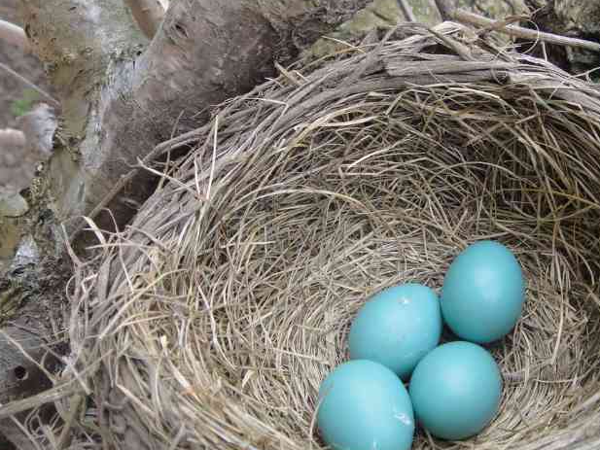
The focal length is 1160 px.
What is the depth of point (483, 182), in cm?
30.5
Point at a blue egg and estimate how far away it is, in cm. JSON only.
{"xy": [366, 413], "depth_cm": 26.6}
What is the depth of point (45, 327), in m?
0.276
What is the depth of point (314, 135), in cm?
27.7
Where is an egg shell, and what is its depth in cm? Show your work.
Location: (455, 390)
Edges: (439, 437), (473, 343)
Apparent size = √((473 - 439)² + (437 - 343)²) = 100 px
Real size ≈ 2.4 cm
Distance = focal length × real size / apparent size = 1160 × 2.4 / 100 = 27.8 cm
